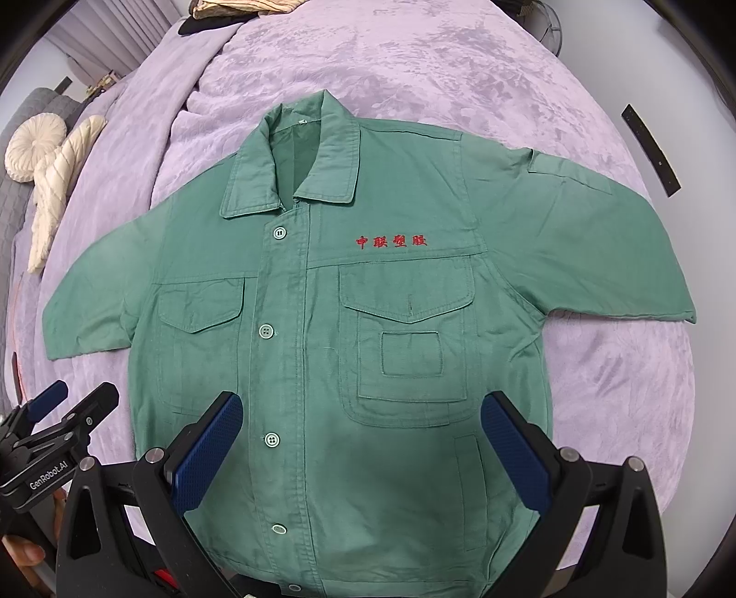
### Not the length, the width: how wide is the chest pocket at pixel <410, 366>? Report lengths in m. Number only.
0.132

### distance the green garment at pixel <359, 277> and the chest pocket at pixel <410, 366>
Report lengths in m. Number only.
0.102

